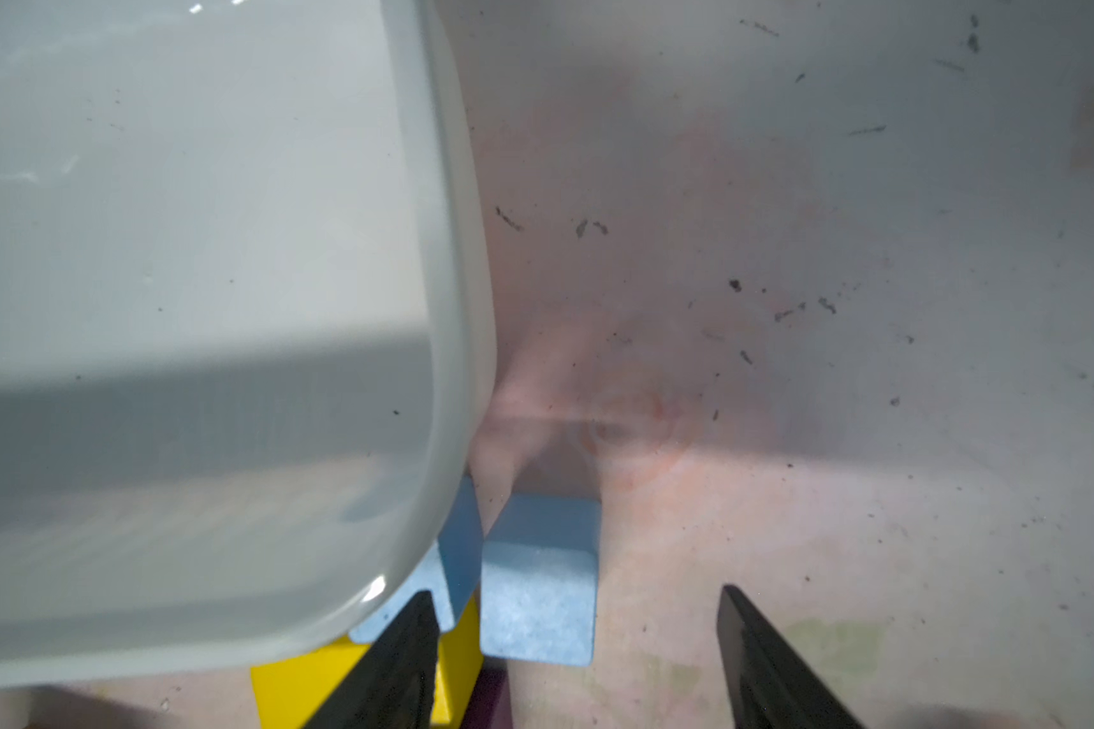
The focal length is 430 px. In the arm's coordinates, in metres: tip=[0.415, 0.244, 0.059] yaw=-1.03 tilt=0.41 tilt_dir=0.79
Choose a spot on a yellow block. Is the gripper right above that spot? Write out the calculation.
Yellow block: pixel (295, 682)
Where the gripper would land: (576, 570)
Offset right in the picture ≈ -0.079 m
Offset up in the picture ≈ -0.034 m
Picture right, in the arm's axes = (cos(yaw), sin(yaw)) = (cos(-1.03), sin(-1.03)) = (0.515, -0.857)
Picture up, in the arm's axes = (-sin(yaw), cos(yaw)) = (0.857, 0.515)
Move = offset right × picture right + offset up × picture up = -0.079 × (0.515, -0.857) + (-0.034) × (0.857, 0.515) = (-0.070, 0.050) m
Target = tip + move = (0.415, 0.244) + (-0.070, 0.050) = (0.345, 0.294) m
Length of the move = √((-0.070)² + 0.050²) = 0.086 m
Lined up (within 0.02 m)? 0.086 ≥ 0.02, so no
